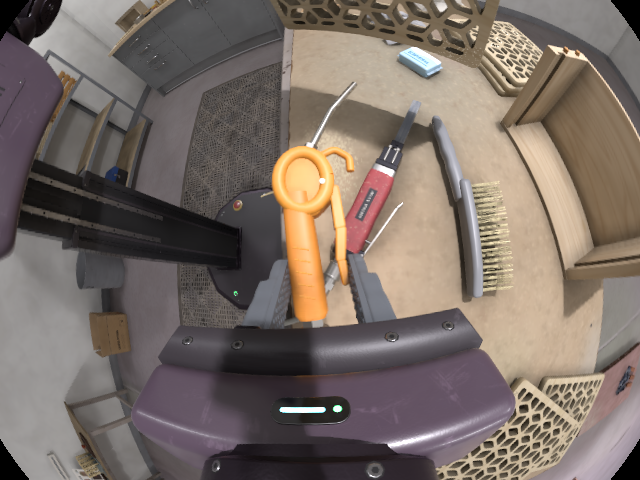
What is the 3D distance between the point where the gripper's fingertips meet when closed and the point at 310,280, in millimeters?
19

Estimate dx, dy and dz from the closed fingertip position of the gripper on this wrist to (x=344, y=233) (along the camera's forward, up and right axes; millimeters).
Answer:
(-11, 25, 17)

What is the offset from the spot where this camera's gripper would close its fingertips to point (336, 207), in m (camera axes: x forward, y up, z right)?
(-0.009, 0.043, 0.012)

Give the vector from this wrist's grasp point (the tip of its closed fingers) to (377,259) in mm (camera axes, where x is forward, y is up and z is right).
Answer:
(145, -6, 81)

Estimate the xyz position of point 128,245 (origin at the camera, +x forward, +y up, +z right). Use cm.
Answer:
(40.0, -1.3, -44.9)

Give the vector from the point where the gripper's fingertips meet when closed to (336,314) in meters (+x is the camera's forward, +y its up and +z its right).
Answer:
(0.147, -0.084, 0.024)

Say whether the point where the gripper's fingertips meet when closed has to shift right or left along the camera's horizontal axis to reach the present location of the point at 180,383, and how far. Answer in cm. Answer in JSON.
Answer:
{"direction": "left", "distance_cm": 4.0}

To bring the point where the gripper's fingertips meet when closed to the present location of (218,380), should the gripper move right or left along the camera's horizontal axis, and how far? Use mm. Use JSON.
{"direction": "left", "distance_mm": 28}

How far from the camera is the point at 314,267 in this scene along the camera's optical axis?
14.6 centimetres

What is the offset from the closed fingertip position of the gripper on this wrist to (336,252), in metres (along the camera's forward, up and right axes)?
(-0.012, 0.013, 0.012)

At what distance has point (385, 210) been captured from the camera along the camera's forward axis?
12.41 inches

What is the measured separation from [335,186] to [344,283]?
0.067 metres

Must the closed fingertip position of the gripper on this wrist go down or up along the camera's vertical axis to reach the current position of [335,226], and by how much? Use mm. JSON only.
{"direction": "up", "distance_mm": 30}

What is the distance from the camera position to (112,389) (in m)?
1.210

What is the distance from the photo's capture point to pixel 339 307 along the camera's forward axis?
0.310 metres

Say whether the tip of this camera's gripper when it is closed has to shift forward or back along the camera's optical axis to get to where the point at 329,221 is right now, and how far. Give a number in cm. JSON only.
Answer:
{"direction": "forward", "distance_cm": 17.0}

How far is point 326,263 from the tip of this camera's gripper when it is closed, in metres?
0.162

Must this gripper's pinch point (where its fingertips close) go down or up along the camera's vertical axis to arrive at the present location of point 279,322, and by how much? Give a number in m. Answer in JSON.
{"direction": "down", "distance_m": 0.022}
